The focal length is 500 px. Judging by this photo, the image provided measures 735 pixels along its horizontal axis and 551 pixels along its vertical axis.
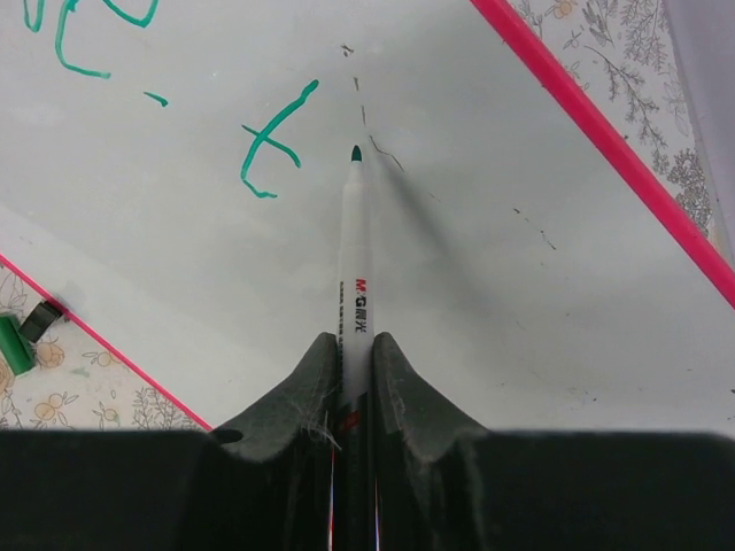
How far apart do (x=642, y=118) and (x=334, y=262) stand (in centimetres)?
35.7

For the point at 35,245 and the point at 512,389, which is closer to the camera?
the point at 512,389

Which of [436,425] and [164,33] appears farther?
[164,33]

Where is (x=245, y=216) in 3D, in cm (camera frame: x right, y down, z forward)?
(-5.1, -2.5, 20.7)

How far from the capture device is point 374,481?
108 millimetres

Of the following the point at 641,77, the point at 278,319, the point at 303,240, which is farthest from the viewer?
the point at 641,77

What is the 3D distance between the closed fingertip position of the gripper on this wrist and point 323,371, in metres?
0.041

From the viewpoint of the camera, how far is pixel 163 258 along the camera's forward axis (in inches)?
9.62

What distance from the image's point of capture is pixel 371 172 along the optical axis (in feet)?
0.571

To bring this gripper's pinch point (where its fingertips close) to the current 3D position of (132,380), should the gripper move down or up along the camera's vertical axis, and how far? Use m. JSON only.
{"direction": "down", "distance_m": 0.054}

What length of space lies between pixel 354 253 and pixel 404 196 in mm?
43

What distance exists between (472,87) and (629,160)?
50 millimetres

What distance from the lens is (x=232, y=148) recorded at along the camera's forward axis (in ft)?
0.619

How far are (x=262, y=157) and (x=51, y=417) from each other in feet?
0.888

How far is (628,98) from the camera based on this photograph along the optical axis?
0.424 m

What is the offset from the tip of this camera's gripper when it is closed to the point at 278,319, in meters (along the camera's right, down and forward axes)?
(-0.039, 0.001, 0.092)

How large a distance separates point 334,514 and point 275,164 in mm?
127

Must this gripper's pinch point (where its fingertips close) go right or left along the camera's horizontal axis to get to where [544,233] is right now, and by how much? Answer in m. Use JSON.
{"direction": "right", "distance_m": 0.063}

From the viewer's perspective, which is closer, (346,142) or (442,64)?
(442,64)

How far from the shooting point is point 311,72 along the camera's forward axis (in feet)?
0.526

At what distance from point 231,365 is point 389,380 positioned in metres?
0.199

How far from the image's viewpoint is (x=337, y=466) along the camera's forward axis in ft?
0.361

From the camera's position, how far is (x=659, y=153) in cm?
43.1

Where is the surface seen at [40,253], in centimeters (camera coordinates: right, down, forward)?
(-18.9, -1.3, 28.2)

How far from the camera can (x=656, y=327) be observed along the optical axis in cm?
17.2

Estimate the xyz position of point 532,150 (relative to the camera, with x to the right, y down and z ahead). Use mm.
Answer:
(50, -38, 152)

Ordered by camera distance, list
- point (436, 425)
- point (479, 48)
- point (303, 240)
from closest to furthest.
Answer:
point (436, 425)
point (479, 48)
point (303, 240)
